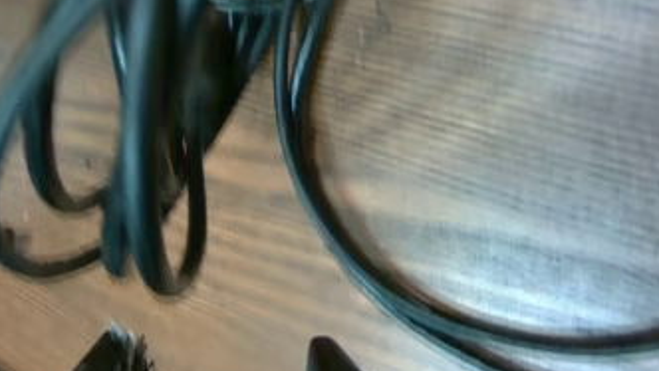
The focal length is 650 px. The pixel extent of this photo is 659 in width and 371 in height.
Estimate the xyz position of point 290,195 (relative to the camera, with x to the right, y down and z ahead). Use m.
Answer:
(-0.013, 0.003, 0.204)

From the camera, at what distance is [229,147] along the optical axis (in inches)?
8.23

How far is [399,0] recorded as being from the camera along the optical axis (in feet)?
0.532

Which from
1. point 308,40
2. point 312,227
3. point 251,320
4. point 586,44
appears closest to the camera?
point 586,44

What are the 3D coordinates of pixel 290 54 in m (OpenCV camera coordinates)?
(-0.011, -0.037, 0.181)

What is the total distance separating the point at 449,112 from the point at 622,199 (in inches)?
1.68

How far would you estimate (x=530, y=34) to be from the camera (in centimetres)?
15.1

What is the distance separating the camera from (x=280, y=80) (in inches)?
7.21

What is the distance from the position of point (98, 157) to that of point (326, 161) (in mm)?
106

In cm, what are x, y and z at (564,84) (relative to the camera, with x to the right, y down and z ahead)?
(5.2, -2.3, 15.2)

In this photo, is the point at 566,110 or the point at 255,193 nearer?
the point at 566,110

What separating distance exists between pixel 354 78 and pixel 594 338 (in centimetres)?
8.8

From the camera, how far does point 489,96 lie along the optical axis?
0.161 m

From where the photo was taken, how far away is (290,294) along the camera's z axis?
22.0cm

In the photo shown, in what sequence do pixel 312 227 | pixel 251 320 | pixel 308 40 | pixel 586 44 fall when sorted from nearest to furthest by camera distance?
pixel 586 44, pixel 308 40, pixel 312 227, pixel 251 320

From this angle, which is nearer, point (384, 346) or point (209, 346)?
point (384, 346)

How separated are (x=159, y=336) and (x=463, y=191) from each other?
15.4 centimetres

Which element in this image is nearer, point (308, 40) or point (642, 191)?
point (642, 191)

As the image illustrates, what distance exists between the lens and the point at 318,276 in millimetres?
210

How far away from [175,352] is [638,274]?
0.176 m

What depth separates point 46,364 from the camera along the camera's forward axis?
1.081ft

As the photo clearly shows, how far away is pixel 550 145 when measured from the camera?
0.159 m

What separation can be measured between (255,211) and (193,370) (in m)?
0.088
